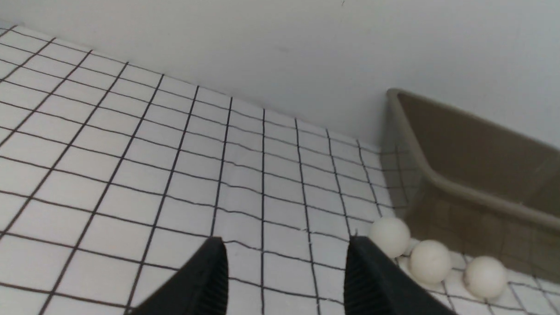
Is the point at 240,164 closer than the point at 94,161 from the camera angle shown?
No

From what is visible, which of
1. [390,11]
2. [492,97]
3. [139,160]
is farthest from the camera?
[492,97]

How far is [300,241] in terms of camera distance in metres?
0.407

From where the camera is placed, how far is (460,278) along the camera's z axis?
1.486 feet

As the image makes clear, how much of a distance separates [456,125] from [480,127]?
33mm

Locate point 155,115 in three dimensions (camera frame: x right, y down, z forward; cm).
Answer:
(-14.6, -4.9, 49.1)

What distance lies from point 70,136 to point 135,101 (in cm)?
10.8

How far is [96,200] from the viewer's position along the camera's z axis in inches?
13.98

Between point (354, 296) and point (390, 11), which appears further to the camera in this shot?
point (390, 11)

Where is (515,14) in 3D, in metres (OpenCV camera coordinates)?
(0.292, -0.178, 0.521)

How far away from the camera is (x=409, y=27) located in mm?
537

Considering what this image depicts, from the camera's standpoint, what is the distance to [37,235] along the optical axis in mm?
307

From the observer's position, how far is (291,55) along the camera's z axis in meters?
0.565

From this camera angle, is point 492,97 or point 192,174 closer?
point 192,174

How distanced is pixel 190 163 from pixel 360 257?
359mm

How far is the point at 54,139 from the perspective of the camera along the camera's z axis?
398mm

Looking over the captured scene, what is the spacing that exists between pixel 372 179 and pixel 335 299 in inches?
8.97

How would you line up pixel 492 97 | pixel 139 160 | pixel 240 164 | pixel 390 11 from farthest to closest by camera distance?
pixel 492 97
pixel 390 11
pixel 240 164
pixel 139 160

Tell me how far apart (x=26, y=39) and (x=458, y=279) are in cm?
58.9

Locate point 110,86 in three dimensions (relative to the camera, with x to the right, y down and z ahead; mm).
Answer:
(-206, -86, 508)

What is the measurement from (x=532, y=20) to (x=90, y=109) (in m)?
0.540

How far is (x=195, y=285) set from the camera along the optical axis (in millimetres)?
87

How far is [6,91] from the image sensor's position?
432mm
